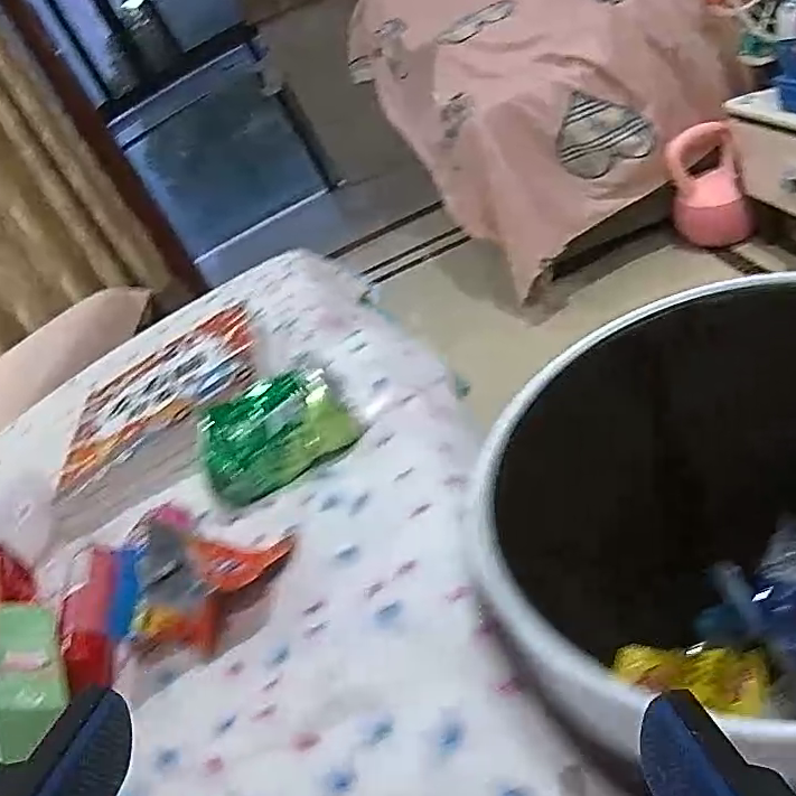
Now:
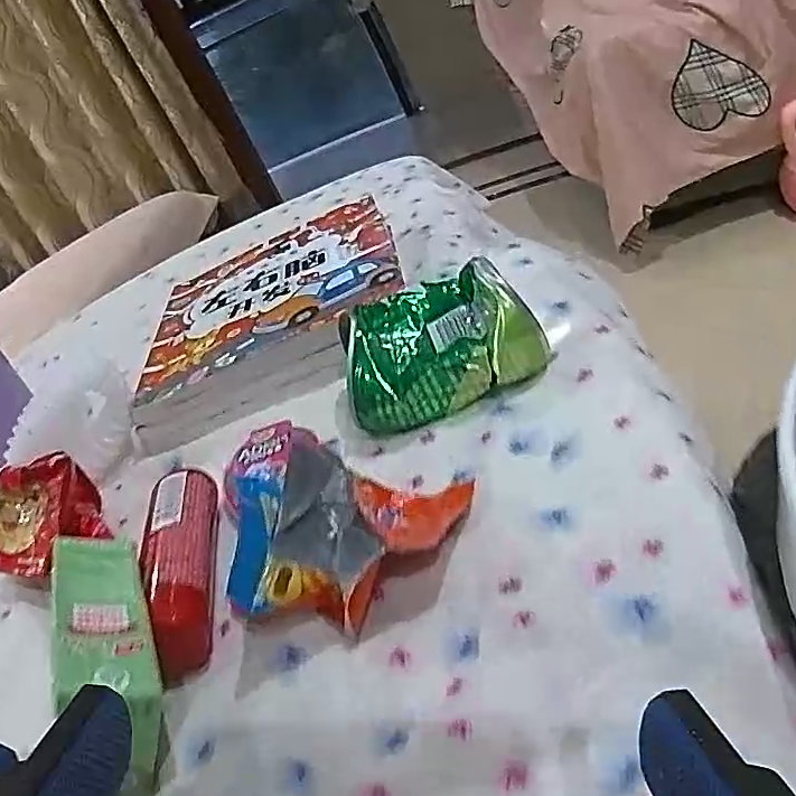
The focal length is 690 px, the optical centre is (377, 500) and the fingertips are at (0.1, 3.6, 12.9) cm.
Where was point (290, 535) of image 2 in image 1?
[159, 588]
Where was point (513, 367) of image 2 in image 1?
[329, 441]
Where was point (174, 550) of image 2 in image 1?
[82, 607]
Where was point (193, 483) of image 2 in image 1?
[97, 556]
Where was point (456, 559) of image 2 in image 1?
[281, 593]
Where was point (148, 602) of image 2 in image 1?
[63, 647]
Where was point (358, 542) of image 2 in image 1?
[206, 588]
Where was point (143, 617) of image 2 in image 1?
[58, 657]
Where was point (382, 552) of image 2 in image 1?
[211, 592]
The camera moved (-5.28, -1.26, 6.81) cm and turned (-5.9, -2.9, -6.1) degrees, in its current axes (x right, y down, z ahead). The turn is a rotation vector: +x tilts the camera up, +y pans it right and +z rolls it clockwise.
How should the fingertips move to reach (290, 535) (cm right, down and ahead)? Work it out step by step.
In image 1: (159, 588)
Lens distortion: too large to triangulate
Estimated depth ≈ 20.9 cm
Right of the camera = (x - centre x) * depth / focal length = (290 - 377) * 20.9 / 690 = -2.6 cm
Down from the camera = (y - centre y) * depth / focal length = (535 - 500) * 20.9 / 690 = 1.1 cm
Offset = (right, down, depth) - fingertips = (-2.6, 1.1, 20.9) - (0.1, 3.6, 12.9) = (-2.7, -2.5, 8.0) cm
Between the fingers? no
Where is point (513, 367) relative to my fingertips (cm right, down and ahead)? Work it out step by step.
In image 1: (329, 441)
Lens distortion: small
With the camera's turn undone = (329, 441) rotated by (5.9, 2.9, 6.1) degrees = (374, 366)
Parallax in x = 374 - 513 = -139 px
Pixels from centre = 374 - 377 = -3 px
Depth = (focal length * move right - pixels from centre * move ahead) / parallax = (690 * (-5.28) - (-3) * 6.81) / (-139) = (-3643.2 - (-20.43)) / (-139) = -3622.77 / (-139) = 26.1 cm
Right of the camera ≈ 5.3 cm
Down from the camera ≈ -5.1 cm
Offset = (right, down, depth) - fingertips = (5.3, -5.1, 26.1) - (0.1, 3.6, 12.9) = (5.2, -8.7, 13.2) cm
Between the fingers? no
